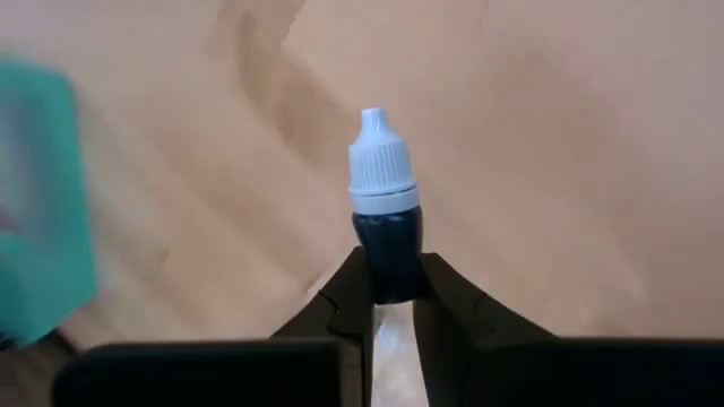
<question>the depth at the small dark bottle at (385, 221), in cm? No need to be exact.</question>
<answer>9 cm</answer>
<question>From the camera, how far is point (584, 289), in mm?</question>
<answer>213 mm</answer>
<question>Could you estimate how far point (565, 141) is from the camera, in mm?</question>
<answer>191 mm</answer>
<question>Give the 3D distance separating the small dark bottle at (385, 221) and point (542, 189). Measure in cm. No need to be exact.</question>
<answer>15 cm</answer>
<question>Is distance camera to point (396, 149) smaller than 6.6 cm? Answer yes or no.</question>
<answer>no</answer>
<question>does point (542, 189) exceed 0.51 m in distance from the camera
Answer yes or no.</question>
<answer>no</answer>
